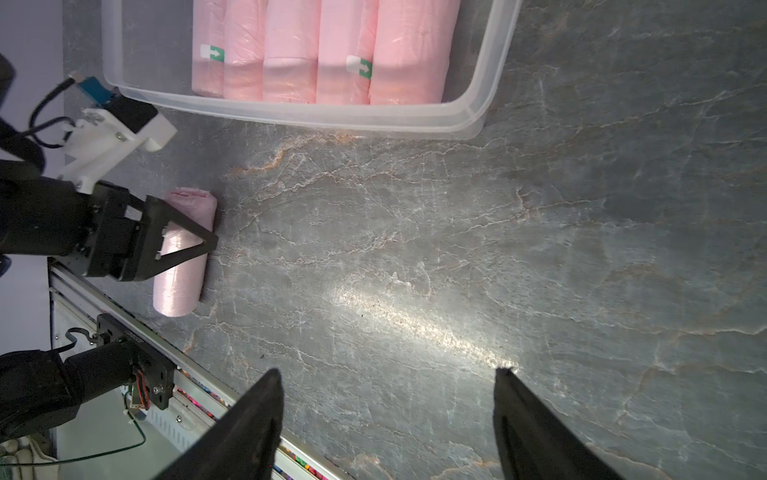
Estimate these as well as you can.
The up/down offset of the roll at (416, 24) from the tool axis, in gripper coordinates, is 12.0 centimetres up.
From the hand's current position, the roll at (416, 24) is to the right.
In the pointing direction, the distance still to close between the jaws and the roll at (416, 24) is 12.5 centimetres.
